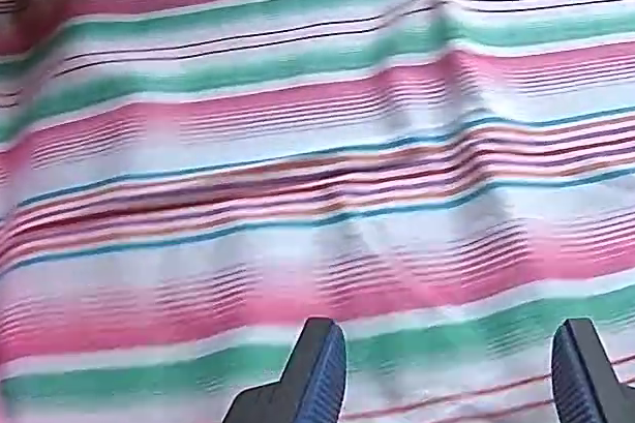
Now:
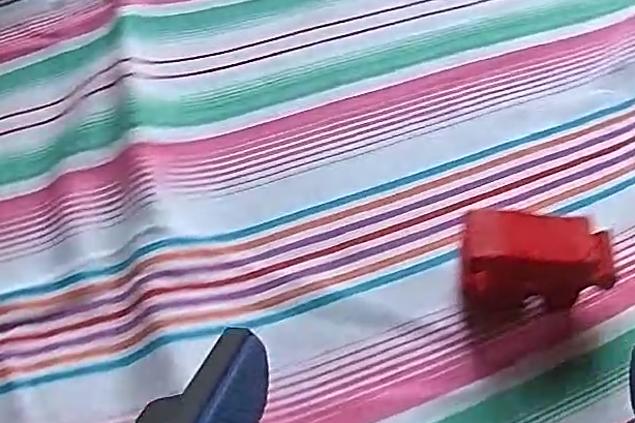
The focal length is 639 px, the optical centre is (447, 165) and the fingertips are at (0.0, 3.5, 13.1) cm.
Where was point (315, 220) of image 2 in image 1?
[602, 121]
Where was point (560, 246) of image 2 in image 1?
out of view
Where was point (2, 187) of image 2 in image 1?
[329, 73]
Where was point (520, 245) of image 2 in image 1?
out of view
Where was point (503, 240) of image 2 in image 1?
out of view
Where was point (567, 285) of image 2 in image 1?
out of view
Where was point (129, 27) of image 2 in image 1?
out of view
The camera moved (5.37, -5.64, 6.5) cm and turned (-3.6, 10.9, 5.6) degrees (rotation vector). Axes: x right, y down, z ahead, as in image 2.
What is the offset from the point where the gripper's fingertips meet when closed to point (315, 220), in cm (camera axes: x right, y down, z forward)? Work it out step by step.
In image 1: (602, 121)
Lens distortion: small
With the camera's turn undone = (602, 121) rotated by (3.6, -10.9, -5.6) degrees = (471, 73)
Disparity in x = 471 - 315 = 156 px
Pixels from centre = 471 - 447 = 24 px
Depth = (focal length * move right - pixels from centre * move ahead) / disparity = (639 * 5.37 - 24 * 6.5) / 156 = (3431.43 - 156) / 156 = 3275.43 / 156 = 21.0 cm
Right of the camera = (x - centre x) * depth / focal length = (315 - 447) * 21.0 / 639 = -4.3 cm
Down from the camera = (y - centre y) * depth / focal length = (220 - 165) * 21.0 / 639 = 1.8 cm
Offset = (right, down, depth) - fingertips = (-4.3, 1.8, 21.0) - (0.0, 3.5, 13.1) = (-4.3, -1.7, 7.9) cm
If I closed now, would that point be between the fingertips? no
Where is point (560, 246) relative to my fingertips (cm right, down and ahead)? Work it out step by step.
In image 1: out of view, so can't triangulate
Depth ≈ 17.2 cm
Right of the camera = (x - centre x) * depth / focal length = (560 - 447) * 17.2 / 639 = 3.0 cm
Down from the camera = (y - centre y) * depth / focal length = (246 - 165) * 17.2 / 639 = 2.2 cm
Offset = (right, down, depth) - fingertips = (3.0, 2.2, 17.2) - (0.0, 3.5, 13.1) = (3.0, -1.3, 4.1) cm
If I closed now, would that point be between the fingertips? no
